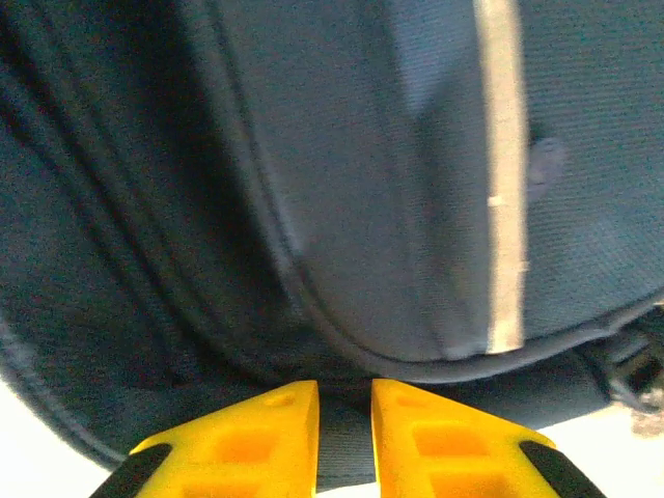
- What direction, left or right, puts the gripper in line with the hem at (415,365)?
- Aligning the TCP with the hem at (415,365) requires a shift to the right.
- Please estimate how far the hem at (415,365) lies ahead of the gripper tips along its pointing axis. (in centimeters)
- The gripper's remaining advance to be level with the hem at (415,365) is 0.9 cm.
